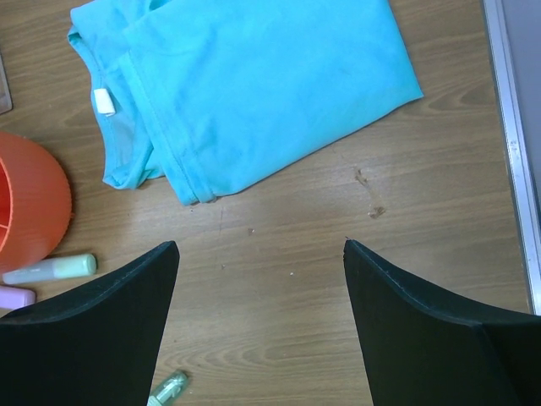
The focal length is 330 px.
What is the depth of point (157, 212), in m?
0.356
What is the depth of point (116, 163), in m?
0.360
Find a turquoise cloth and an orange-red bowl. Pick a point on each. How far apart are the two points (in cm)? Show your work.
Turquoise cloth: pixel (230, 89), depth ≈ 32.4 cm
Orange-red bowl: pixel (35, 186), depth ≈ 30.7 cm
Difference across the image ≈ 20.5 cm
Depth difference = 32.4 - 30.7 = 1.7 cm
Total distance = √(difference across the image² + depth difference²) = √(20.5² + 1.7²) = 20.6 cm
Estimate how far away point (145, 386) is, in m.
0.110
